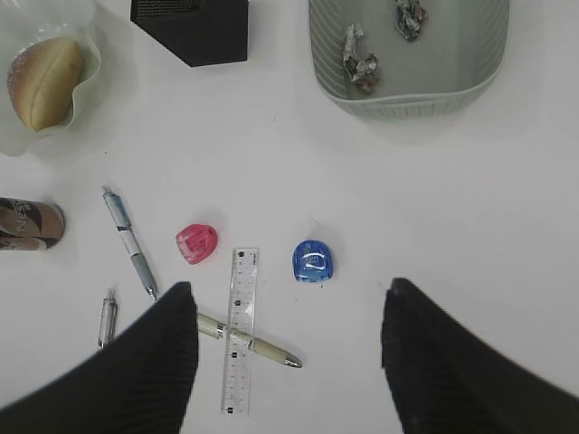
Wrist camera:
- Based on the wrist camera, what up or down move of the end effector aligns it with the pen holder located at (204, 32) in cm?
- 4.3 cm up
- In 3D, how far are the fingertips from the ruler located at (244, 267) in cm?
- 34.9 cm
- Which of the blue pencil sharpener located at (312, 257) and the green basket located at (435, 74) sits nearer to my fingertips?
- the blue pencil sharpener
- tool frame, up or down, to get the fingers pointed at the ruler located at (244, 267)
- down
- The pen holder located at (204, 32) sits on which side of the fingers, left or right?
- left
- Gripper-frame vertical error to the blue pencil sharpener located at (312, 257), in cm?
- 15.3 cm down
